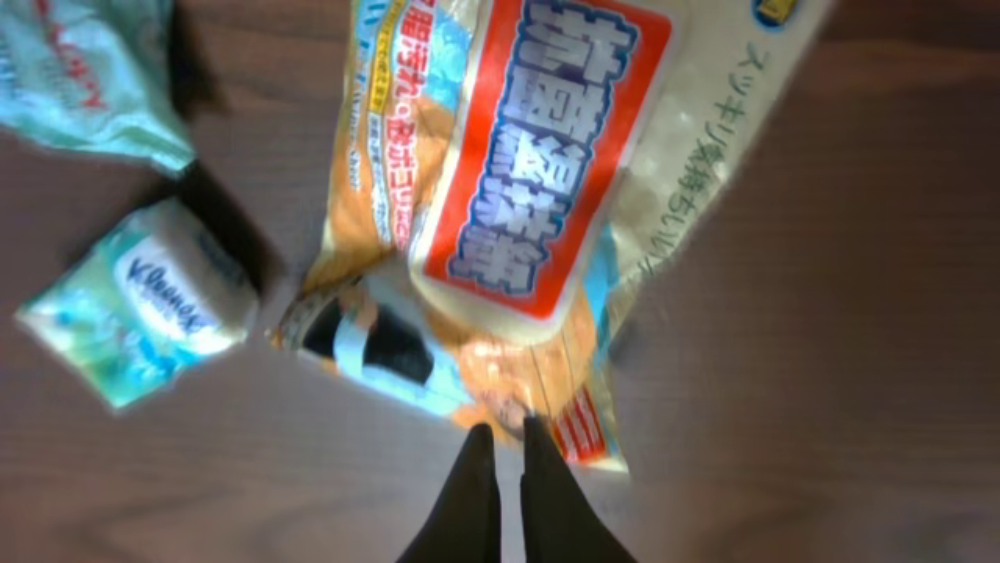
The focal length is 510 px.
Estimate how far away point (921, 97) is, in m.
0.160
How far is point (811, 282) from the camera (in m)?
0.188
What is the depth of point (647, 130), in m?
0.128
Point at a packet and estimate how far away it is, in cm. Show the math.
Location: (150, 307)
Opposite edges: (91, 249), (191, 367)
Span in pixels = sqrt((191 - 91)**2 + (367 - 249)**2) = 155 px
Real span ~ 5.1 cm
Depth = focal length * real span / span in pixels = 510 * 5.1 / 155 = 16.8 cm
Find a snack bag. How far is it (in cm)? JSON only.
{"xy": [550, 124], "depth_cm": 12.9}
